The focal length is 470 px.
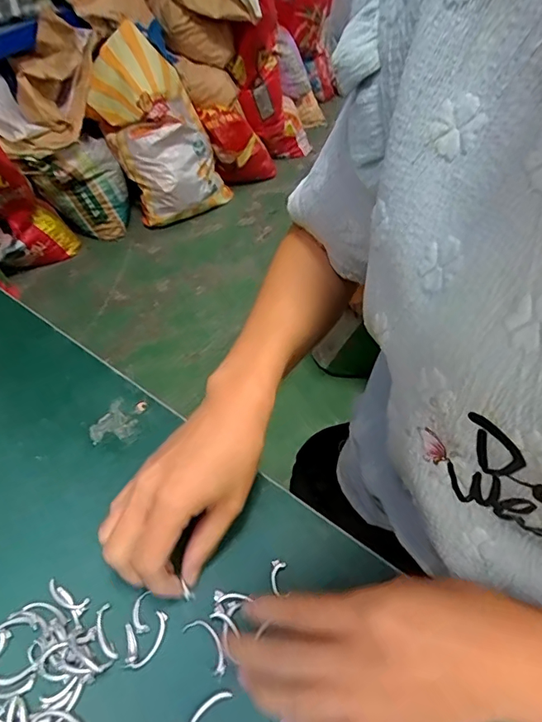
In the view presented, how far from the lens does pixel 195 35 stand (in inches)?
62.16

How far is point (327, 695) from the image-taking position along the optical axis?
0.693 ft

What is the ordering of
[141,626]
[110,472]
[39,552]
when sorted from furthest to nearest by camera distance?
[110,472], [39,552], [141,626]

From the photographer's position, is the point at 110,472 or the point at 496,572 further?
the point at 110,472

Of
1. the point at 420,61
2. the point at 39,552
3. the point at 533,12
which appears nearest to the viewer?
the point at 533,12

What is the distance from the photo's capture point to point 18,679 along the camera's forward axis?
26.1cm

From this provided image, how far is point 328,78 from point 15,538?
262.4 centimetres

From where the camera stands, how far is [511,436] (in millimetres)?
205

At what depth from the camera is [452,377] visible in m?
0.212

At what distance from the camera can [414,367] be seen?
0.231 m

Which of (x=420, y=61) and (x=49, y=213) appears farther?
(x=49, y=213)

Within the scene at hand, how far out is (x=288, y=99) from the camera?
2.018 m

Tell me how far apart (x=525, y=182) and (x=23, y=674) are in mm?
349

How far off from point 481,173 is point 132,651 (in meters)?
0.303

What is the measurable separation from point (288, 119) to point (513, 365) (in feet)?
6.777

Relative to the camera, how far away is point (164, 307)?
149.4 centimetres

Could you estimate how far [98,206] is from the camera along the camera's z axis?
1.673 meters

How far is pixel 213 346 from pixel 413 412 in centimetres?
115.6

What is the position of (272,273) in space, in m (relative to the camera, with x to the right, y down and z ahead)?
(0.001, -0.072, 0.386)

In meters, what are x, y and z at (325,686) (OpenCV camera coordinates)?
(0.024, 0.147, 0.212)

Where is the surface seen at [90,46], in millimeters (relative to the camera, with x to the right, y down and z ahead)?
(-596, -1039, 1554)

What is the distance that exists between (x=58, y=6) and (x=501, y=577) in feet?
6.534

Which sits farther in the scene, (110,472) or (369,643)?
(110,472)
